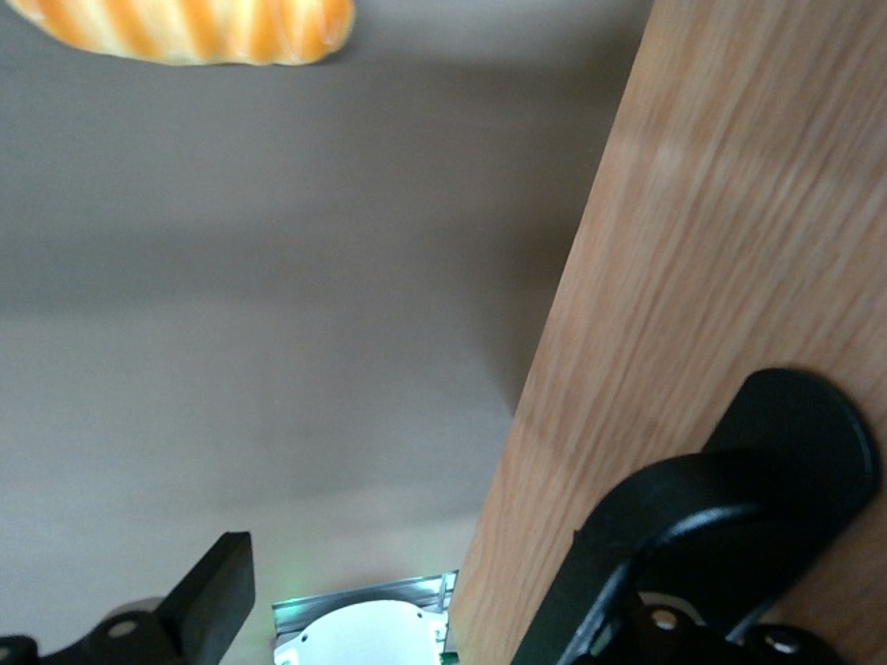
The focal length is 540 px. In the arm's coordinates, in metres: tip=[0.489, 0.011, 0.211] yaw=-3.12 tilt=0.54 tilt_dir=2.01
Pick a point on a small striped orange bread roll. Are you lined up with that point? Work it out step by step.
Small striped orange bread roll: pixel (194, 29)
Where the gripper would land: (341, 222)
Error right in the picture ≈ -0.051 m
Error up in the picture ≈ 0.109 m
Picture right, in the arm's axes = (cos(yaw), sin(yaw)) = (cos(-3.12), sin(-3.12)) = (-1.000, -0.022)
Picture up, in the arm's axes = (-sin(yaw), cos(yaw)) = (0.022, -1.000)
Move = error right · picture right + error up · picture up = -0.051 · (-1.000, -0.022) + 0.109 · (0.022, -1.000) = (0.053, -0.108) m
Goal = tip + move = (0.489, 0.011) + (0.053, -0.108) = (0.542, -0.097) m
Length of the move = √(0.053² + (-0.108)²) = 0.120 m
Lined up (within 0.02 m)? 0.120 ≥ 0.02, so no
